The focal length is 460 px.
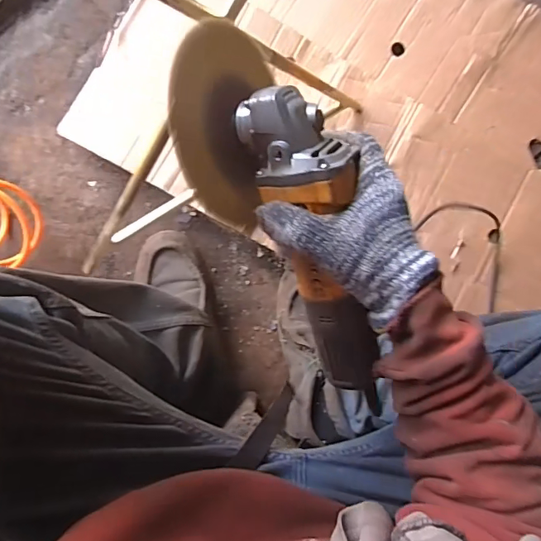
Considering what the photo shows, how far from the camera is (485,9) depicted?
72.7cm

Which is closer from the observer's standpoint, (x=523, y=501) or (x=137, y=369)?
(x=523, y=501)

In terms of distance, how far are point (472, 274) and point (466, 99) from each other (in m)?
0.292

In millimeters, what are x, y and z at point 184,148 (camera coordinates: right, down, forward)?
(-57, -83, 313)

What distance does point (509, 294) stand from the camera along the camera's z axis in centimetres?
72.8

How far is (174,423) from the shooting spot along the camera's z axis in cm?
43.3

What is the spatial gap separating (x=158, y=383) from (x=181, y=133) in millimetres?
360

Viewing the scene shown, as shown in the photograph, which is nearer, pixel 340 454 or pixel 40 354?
pixel 40 354

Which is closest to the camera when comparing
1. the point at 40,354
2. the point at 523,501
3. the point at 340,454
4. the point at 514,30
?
the point at 523,501

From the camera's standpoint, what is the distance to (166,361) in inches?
23.38

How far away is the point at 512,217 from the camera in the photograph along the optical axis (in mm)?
732

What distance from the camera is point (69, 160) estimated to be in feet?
2.527

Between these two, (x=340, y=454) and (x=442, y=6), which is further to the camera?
(x=442, y=6)

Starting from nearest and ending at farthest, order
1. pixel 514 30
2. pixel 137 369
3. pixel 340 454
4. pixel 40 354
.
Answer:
pixel 40 354
pixel 340 454
pixel 137 369
pixel 514 30

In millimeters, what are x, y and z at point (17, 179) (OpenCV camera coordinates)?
(-404, -149, 768)

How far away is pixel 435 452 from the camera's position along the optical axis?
1.141ft

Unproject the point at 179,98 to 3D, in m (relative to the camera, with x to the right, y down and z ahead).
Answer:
(-0.061, -0.116, 0.310)

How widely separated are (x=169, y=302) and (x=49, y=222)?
0.946ft

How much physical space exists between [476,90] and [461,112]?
4.6 cm

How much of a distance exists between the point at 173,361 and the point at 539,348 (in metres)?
0.425

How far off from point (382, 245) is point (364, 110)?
48.4 cm

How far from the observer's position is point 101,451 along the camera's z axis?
0.368 metres

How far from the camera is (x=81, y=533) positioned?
11.92 inches
